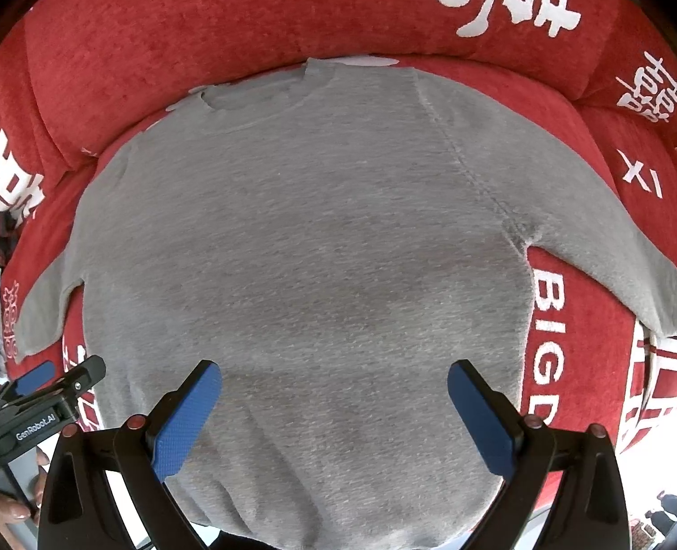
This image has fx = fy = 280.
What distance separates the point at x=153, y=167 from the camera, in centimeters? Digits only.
25.9
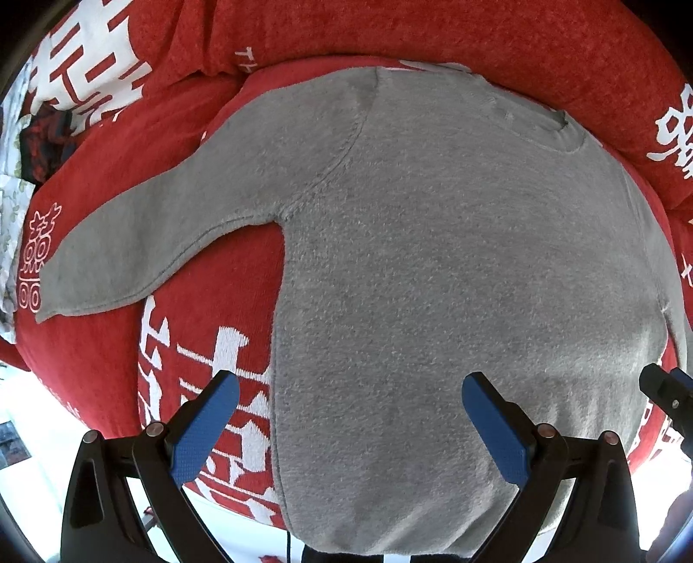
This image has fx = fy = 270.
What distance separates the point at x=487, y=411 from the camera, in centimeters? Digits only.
8.1
